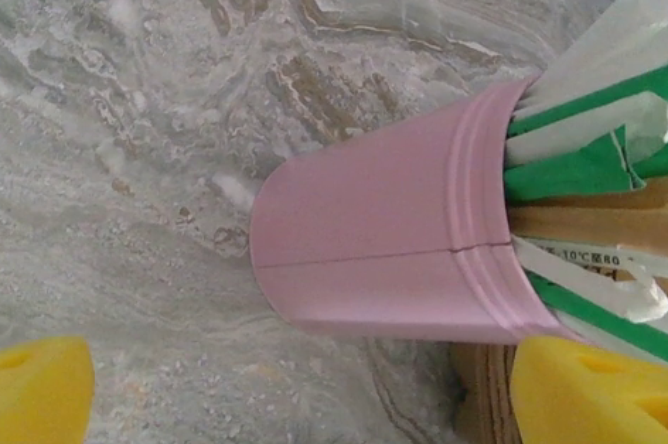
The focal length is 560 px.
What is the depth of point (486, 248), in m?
0.178
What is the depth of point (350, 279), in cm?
23.6
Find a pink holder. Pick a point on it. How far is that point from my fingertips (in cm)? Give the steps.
Where the fingertips would meet: pixel (301, 368), depth ≈ 9.3 cm
Pink holder: pixel (379, 235), depth ≈ 21.7 cm
Forward = object depth - fingertip depth = 21.7 - 9.3 = 12.4 cm
Right of the fingertips ≈ 3.2 cm
Down from the fingertips ≈ -0.5 cm
Total distance = √(forward² + right² + down²) = √(12.4² + 3.2² + (-0.5)²) = 12.8 cm
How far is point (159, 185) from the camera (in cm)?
27.4
